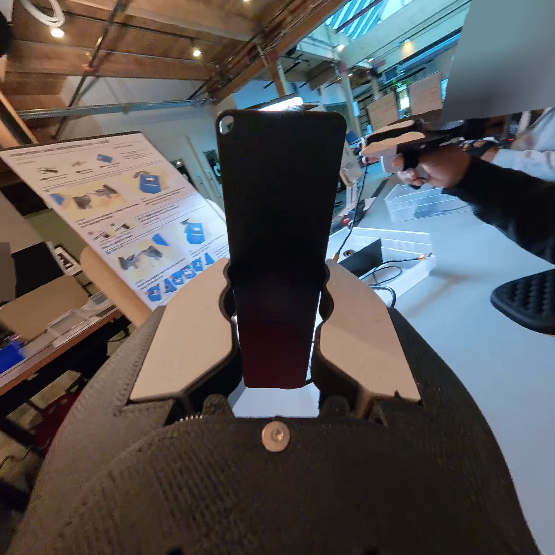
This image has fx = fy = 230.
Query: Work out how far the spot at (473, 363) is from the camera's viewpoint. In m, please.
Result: 0.344 metres
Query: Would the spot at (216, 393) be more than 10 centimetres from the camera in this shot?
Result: no
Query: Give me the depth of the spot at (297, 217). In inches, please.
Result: 3.9 inches
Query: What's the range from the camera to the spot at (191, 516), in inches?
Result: 1.6 inches
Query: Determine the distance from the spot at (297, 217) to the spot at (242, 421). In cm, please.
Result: 7.7 centimetres
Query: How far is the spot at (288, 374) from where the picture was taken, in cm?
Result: 15.4 centimetres
